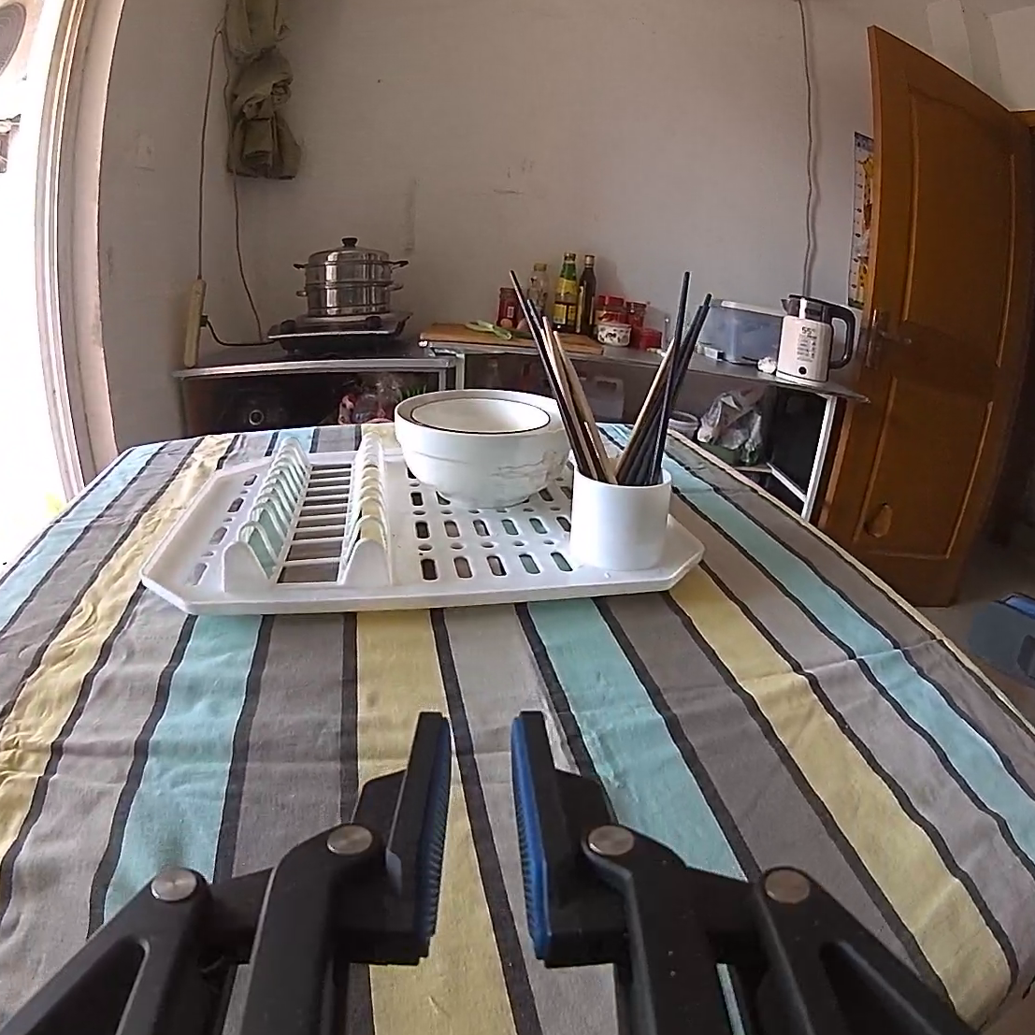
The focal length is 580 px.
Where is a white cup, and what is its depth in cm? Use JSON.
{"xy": [620, 524], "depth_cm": 36.6}
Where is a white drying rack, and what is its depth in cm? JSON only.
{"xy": [293, 532], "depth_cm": 42.1}
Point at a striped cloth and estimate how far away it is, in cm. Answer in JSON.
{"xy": [765, 713], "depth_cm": 27.6}
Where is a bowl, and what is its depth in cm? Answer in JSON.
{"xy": [484, 448], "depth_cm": 41.5}
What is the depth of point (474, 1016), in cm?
14.5
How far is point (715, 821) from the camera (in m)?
0.217
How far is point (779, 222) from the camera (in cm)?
143.0
